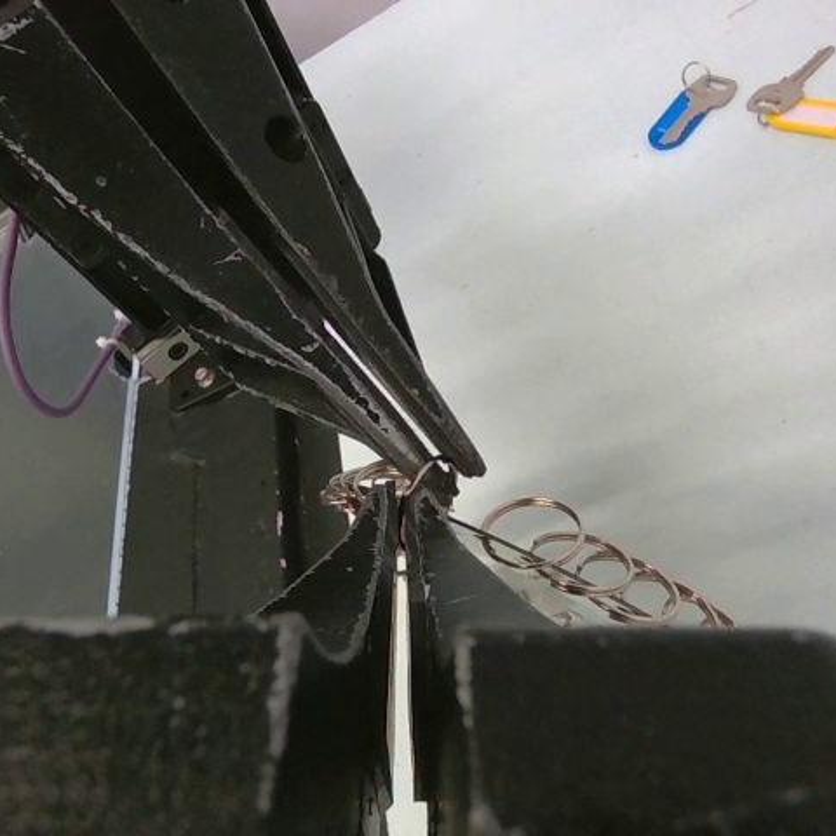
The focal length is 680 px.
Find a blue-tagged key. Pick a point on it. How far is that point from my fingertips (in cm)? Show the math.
Where the fingertips would meet: pixel (402, 499), depth ≈ 14.9 cm
Blue-tagged key: pixel (707, 94), depth ≈ 39.0 cm
Forward = object depth - fingertip depth = 39.0 - 14.9 = 24.1 cm
Right of the fingertips ≈ 17.5 cm
Down from the fingertips ≈ -20.6 cm
Total distance = √(forward² + right² + down²) = √(24.1² + 17.5² + (-20.6)²) = 36.2 cm
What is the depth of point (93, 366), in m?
0.529
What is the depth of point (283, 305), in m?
0.143
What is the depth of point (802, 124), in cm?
35.1
